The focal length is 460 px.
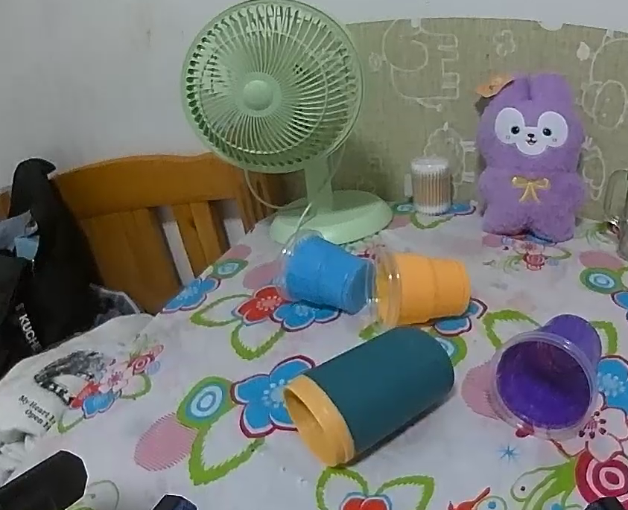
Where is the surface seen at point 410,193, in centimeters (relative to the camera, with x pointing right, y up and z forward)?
(14.2, 9.6, 68.8)

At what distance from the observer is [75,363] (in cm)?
62.4

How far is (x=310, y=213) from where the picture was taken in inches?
25.20

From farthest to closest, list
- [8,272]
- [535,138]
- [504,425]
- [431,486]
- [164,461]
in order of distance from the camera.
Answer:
[8,272], [535,138], [164,461], [504,425], [431,486]

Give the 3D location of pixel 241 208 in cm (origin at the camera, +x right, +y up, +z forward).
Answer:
(-12.5, 8.2, 78.9)

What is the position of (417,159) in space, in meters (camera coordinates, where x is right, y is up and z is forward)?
(0.144, 0.142, 0.649)

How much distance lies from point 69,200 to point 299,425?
0.920m

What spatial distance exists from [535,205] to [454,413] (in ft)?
1.055

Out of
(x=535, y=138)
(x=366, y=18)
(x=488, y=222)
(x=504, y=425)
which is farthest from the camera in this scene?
(x=366, y=18)

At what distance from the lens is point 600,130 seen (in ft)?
1.741

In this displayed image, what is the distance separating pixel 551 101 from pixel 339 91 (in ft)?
0.874

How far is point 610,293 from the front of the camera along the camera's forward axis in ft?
1.336

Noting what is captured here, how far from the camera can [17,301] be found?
2.761 feet

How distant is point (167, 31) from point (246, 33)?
358mm

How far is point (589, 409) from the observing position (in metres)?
0.241

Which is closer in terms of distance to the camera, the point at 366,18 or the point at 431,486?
the point at 431,486

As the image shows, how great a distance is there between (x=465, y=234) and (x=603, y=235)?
19.2 cm

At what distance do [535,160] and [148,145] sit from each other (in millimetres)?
694

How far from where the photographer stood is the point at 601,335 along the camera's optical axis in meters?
0.353

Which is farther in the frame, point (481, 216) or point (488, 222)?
point (481, 216)

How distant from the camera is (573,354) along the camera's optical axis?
244 millimetres

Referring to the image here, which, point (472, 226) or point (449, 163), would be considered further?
point (449, 163)

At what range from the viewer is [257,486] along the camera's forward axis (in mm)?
281
